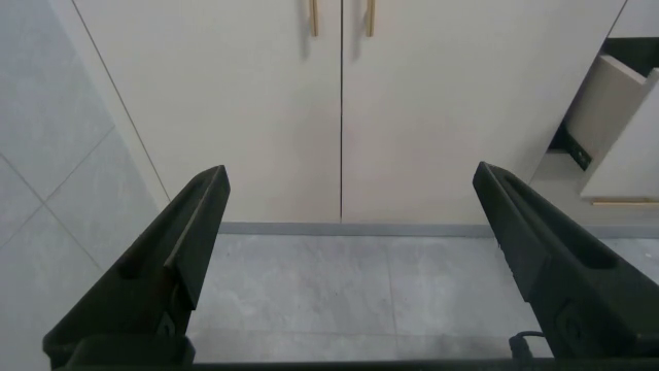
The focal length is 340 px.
### Is it point column 300, row 356 or point column 458, row 274 that's closer to the camera? Use a full sentence.
Looking at point column 300, row 356 and point column 458, row 274, the camera sits closer to point column 300, row 356.

### Where along the depth axis is point column 157, row 119, counting from the camera? Use a full sentence.
From the viewpoint of this photo, point column 157, row 119 is 24.7 inches away.

### Say which is nearer to the lens: point column 357, row 28 or point column 646, row 264. Use a full sentence.
Of point column 357, row 28 and point column 646, row 264, the lower depth value goes to point column 357, row 28.

### What distance is point column 378, row 250 from the camera at? Use a full sentence.
In this image, the depth of point column 378, row 250 is roughly 34.6 inches.

### Straight-line distance, point column 300, row 356 to point column 357, row 28? Use a full sentence.
The 3D distance between point column 300, row 356 and point column 357, row 28 comes to 24.8 inches.

### Distance of point column 174, row 170 from the lens? Use a full sentence.
Point column 174, row 170 is at a depth of 28.0 inches.

